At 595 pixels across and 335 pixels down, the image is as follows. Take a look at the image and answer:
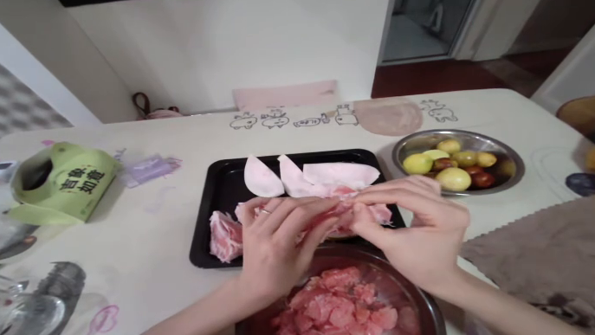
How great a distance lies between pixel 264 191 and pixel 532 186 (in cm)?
46.9

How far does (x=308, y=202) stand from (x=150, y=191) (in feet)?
1.413

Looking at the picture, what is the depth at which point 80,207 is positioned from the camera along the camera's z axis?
1.570ft

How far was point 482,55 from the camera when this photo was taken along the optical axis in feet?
7.930

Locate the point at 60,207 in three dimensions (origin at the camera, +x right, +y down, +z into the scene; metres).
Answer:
(-0.416, 0.093, 0.456)

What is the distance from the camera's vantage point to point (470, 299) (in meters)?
0.210

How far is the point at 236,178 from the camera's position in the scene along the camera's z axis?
52.5cm

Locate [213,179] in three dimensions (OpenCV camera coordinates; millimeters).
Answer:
(-160, 32, 512)

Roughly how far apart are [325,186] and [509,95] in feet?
2.024

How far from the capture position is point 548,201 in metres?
0.458

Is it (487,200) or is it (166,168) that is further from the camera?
(166,168)

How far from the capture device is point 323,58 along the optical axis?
3.556 feet

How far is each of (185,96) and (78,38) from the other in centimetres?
39.1

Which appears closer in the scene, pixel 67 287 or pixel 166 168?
pixel 67 287

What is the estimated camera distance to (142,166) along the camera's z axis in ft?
1.868

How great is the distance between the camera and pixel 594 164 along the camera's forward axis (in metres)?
0.510

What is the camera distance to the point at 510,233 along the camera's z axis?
0.412 metres

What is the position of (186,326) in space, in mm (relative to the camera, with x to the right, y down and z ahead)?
(-113, 214, 249)

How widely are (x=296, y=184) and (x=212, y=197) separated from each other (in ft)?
0.505

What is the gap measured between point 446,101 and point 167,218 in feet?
2.417
